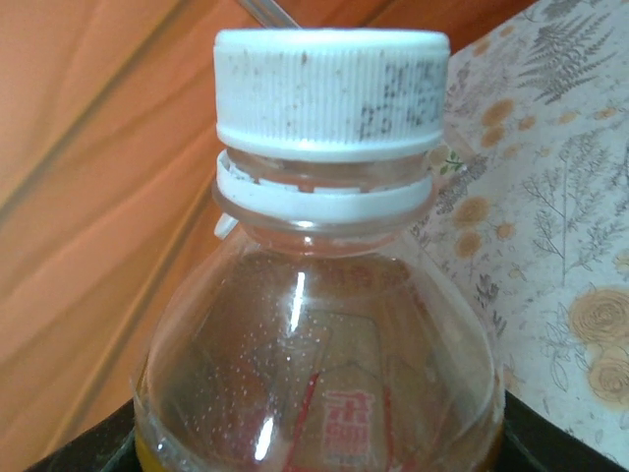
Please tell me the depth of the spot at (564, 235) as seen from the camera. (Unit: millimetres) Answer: 305 millimetres
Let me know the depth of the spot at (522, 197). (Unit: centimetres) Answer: 35.9 centimetres
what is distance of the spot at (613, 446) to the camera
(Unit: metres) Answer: 0.214 metres
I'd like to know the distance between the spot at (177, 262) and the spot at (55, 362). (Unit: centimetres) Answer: 19.6 centimetres
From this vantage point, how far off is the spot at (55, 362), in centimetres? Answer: 46.9 centimetres
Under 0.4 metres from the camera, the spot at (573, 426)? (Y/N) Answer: Y
